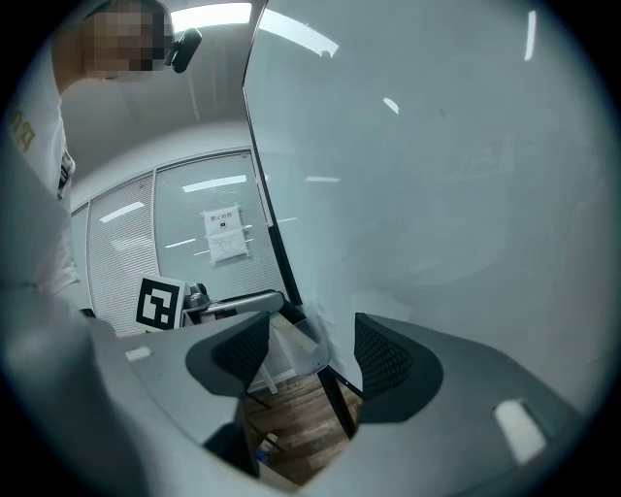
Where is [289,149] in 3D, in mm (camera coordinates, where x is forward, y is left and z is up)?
(174, 29, 129)

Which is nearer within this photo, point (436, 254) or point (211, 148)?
point (436, 254)

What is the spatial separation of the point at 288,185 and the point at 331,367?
34.0 cm

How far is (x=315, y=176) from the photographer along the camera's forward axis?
0.144 metres

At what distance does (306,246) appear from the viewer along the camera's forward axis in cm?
20.3

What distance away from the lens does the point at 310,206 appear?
0.168 m

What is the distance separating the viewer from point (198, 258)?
1056 mm

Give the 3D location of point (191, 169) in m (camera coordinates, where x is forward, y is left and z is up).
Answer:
(1.130, 1.197, 0.765)

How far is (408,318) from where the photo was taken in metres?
0.089

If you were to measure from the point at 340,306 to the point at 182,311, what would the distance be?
188 millimetres

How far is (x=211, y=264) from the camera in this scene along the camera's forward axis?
108.6cm

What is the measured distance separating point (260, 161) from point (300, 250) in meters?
0.231

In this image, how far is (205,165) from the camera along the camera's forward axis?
3.882ft

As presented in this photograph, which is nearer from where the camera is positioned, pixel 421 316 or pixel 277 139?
pixel 421 316

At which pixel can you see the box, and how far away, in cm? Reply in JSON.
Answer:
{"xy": [291, 345], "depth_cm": 18.9}

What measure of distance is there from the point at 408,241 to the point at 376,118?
0.081 metres

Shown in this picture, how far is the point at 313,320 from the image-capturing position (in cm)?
20.8

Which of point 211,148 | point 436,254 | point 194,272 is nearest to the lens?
point 436,254
